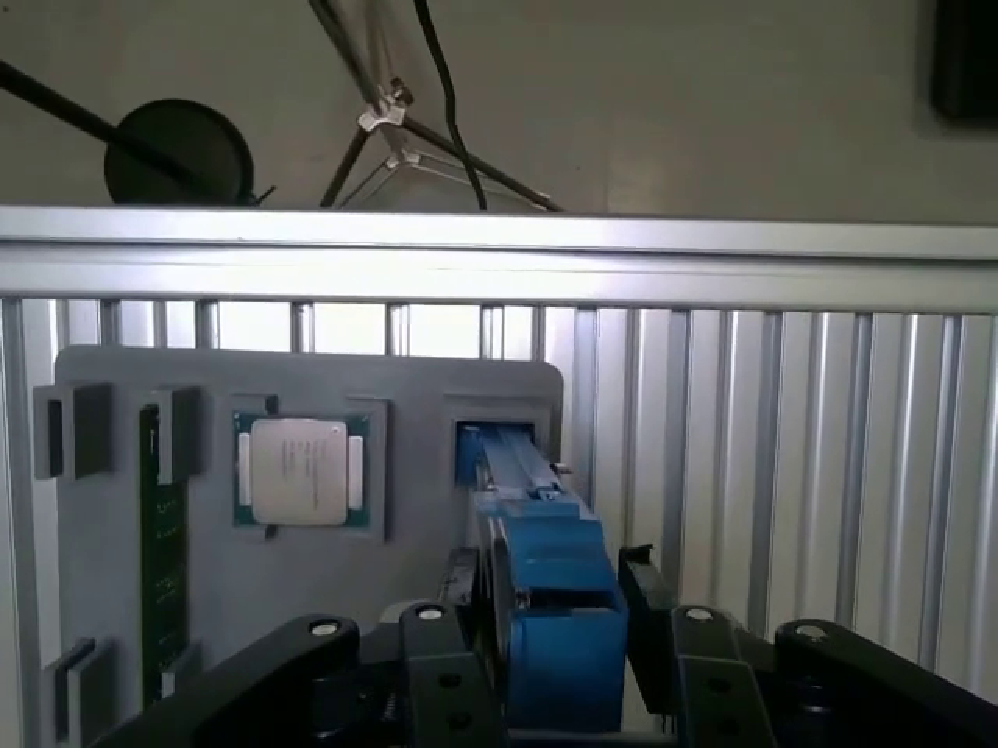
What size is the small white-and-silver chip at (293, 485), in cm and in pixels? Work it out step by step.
Real size: about 4.2 cm
Opposite edges: (293, 418), (293, 524)
Apparent size = 524 - 418 = 106 px
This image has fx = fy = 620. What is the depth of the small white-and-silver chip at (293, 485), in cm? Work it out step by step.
Distance = focal length * real size / apparent size = 620 * 4.2 / 106 = 24.6 cm
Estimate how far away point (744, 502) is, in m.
0.267
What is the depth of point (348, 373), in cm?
24.7
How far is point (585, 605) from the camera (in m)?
0.114
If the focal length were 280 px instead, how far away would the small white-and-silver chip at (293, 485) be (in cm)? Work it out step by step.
Distance = focal length * real size / apparent size = 280 * 4.2 / 106 = 11.1 cm
